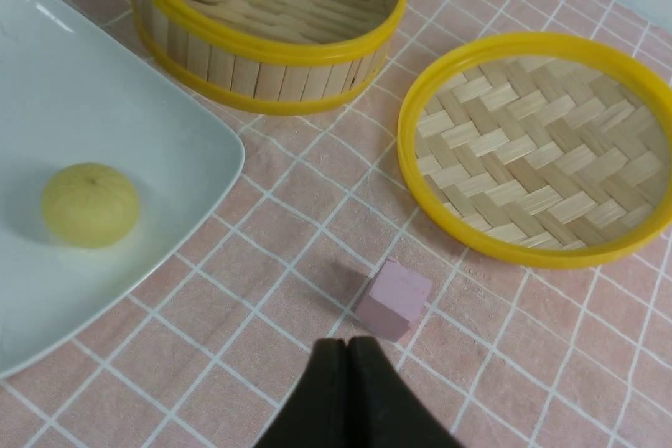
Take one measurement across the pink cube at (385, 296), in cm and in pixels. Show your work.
Real span: about 3.9 cm
Edge pixels: (366, 285), (418, 317)
Apparent span = sqrt((418 - 366)^2 + (317 - 285)^2) = 61 px
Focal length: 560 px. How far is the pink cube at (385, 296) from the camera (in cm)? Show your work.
Depth = focal length * real span / apparent span = 560 * 3.9 / 61 = 35.8 cm
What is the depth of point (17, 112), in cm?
40.1
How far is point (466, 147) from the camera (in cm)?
47.7
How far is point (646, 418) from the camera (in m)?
0.39
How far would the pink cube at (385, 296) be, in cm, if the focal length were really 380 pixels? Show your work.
Depth = focal length * real span / apparent span = 380 * 3.9 / 61 = 24.3 cm
